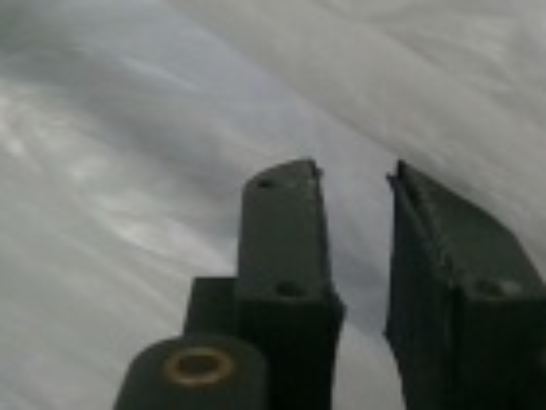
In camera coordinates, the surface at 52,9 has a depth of 168 mm.
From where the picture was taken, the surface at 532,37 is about 141 mm away.
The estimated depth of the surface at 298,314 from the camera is 75 mm.
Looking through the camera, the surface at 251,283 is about 77 mm away.
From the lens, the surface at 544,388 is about 69 mm away.
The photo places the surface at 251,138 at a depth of 141 mm.
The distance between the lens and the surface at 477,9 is 140 mm.
